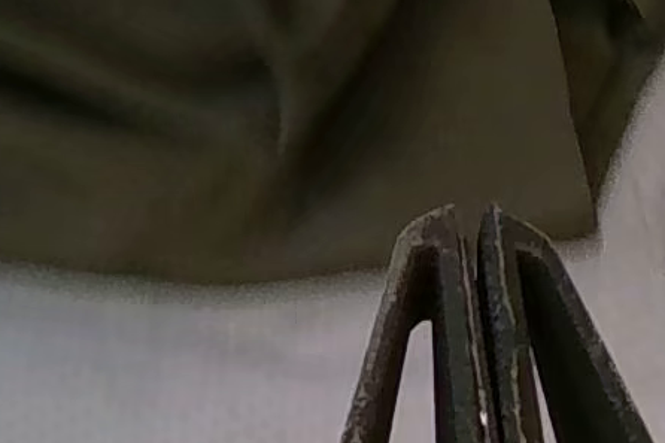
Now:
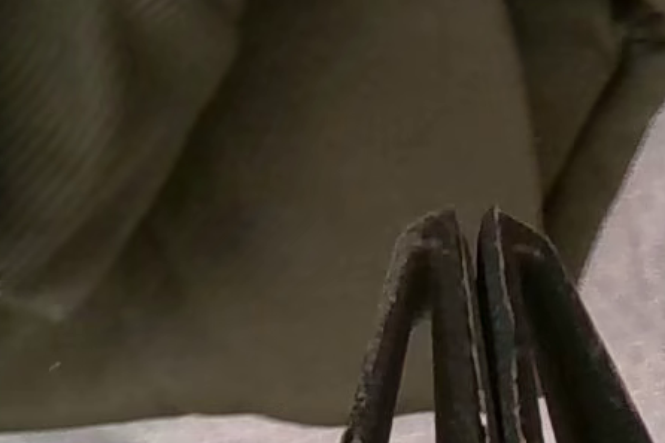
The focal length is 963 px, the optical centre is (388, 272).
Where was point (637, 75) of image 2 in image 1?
[626, 69]
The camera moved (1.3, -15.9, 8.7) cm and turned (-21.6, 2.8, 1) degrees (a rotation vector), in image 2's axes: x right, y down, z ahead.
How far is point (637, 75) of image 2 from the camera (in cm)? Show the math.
Match in image 1: (626, 69)
Lens distortion: small
Corrected for the turn = (626, 69) rotated by (21.6, -2.8, -1) degrees = (605, -365)
Shift in y = -365 − 75 = -440 px
Pixels from centre = -365 − 272 = -637 px
Depth = (focal length × move down − pixels from centre × move ahead) / shift = (963 × (-15.9) − (-637) × 8.7) / (-440) = (-15311.7 − (-5541.9)) / (-440) = -9769.8 / (-440) = 22.2 cm
